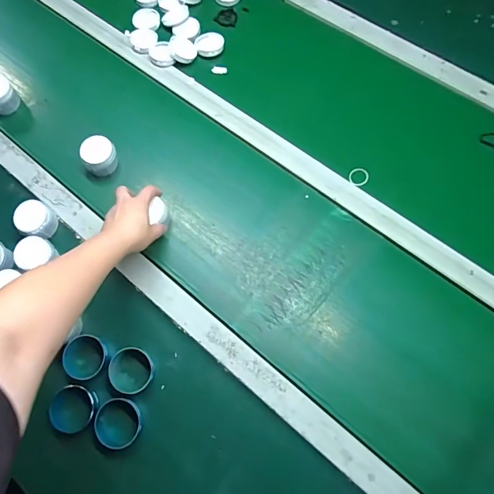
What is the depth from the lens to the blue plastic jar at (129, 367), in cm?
62.1
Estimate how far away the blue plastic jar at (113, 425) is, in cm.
59.3
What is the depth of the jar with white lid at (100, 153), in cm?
73.9
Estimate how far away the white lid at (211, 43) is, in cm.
84.0
